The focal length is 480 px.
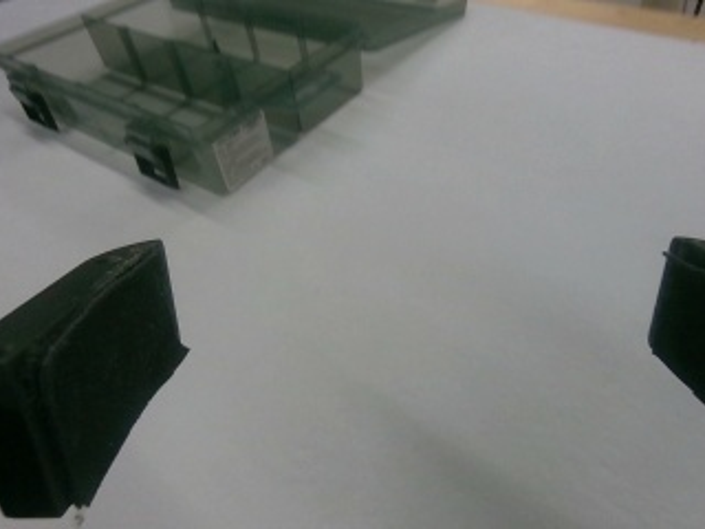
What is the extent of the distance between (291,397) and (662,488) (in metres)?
0.12

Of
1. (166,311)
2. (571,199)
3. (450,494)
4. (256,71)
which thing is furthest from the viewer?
(256,71)

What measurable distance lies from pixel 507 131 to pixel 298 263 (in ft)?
0.47

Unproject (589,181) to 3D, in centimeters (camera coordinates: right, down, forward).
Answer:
(11.6, -4.1, 22.8)

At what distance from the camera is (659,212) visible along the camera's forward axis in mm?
207

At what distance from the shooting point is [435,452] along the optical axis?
0.492 ft

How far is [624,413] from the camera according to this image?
14.9 cm

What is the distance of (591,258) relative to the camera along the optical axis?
194 millimetres

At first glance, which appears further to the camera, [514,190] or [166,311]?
[514,190]

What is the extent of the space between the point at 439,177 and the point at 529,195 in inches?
1.79

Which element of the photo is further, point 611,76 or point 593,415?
point 611,76

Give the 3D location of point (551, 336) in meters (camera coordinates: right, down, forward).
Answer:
(0.073, 0.026, 0.171)

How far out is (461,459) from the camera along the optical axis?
0.484 ft

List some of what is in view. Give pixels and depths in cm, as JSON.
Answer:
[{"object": "box", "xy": [186, 89], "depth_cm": 32.0}]

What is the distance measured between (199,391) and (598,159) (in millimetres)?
216

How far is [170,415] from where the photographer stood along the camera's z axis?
0.562 feet

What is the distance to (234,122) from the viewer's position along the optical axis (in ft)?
0.75

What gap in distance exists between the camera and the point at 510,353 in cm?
16.9
